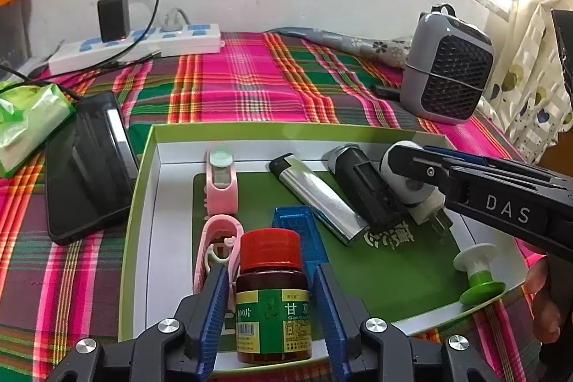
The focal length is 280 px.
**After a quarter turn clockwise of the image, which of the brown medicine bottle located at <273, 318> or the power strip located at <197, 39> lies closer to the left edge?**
the brown medicine bottle

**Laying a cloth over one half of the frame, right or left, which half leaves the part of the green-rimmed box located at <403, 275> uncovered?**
left

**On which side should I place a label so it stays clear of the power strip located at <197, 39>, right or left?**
right

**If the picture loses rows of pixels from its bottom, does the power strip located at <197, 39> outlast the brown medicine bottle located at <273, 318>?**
yes

